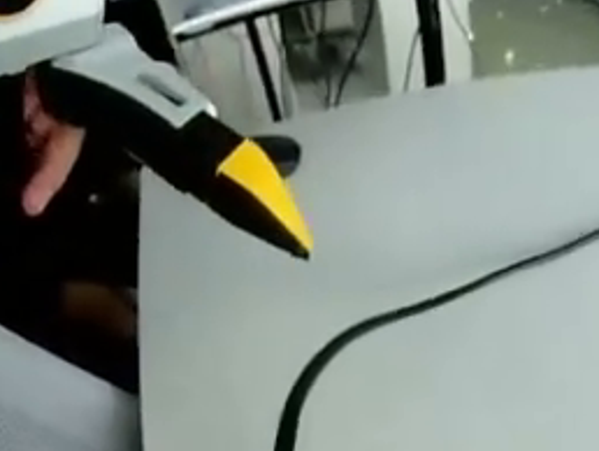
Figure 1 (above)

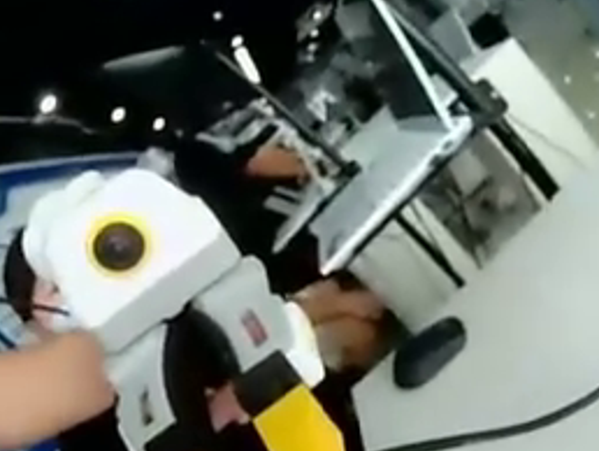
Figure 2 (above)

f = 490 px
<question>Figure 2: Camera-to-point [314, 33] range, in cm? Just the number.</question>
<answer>524.8</answer>
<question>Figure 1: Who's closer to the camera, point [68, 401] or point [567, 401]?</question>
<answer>point [567, 401]</answer>
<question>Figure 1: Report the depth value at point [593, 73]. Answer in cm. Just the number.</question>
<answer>56.5</answer>
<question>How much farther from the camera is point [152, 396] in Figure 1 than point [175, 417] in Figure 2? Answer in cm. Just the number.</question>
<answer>13.3</answer>
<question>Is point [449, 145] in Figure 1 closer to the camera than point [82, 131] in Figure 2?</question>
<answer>Yes.</answer>
